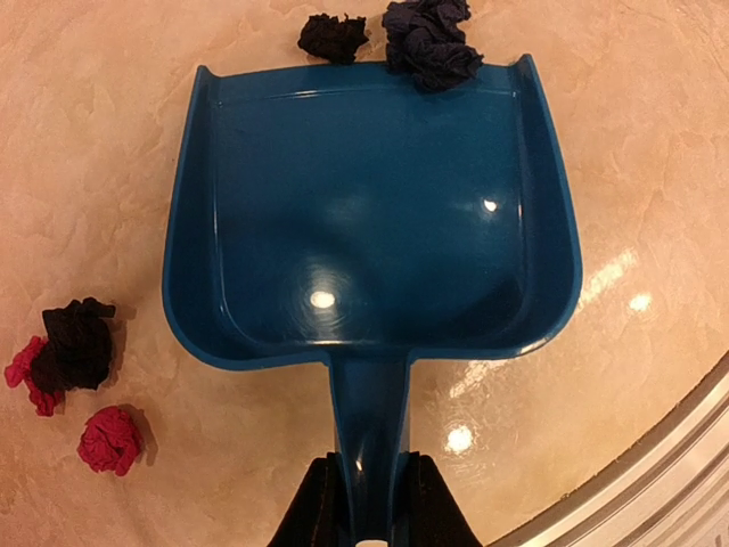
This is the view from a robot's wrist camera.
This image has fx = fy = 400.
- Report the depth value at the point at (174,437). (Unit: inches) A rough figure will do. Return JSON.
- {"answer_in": 5}
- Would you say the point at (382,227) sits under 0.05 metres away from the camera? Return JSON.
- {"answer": false}
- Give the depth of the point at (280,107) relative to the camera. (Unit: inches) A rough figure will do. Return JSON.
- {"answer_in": 5}
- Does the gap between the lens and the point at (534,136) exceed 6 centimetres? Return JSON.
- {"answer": true}
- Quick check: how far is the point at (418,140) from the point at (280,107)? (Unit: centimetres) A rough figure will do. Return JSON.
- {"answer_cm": 5}
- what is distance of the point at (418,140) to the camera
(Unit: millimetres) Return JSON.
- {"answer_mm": 130}
